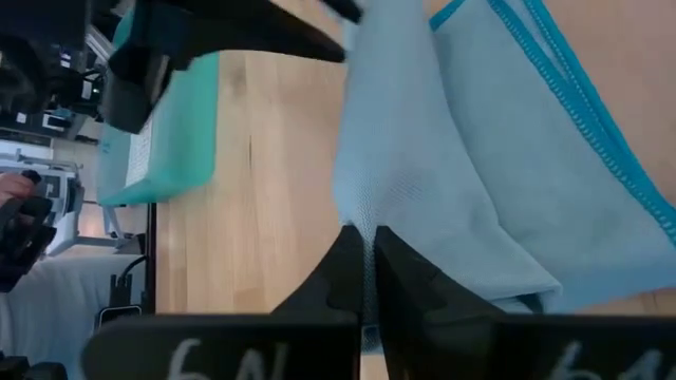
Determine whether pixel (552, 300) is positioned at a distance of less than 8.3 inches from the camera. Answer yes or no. Yes.
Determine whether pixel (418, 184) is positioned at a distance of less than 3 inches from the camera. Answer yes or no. No.
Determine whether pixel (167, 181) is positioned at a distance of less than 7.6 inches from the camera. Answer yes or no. No.
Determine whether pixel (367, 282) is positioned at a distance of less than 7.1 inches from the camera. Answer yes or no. Yes.
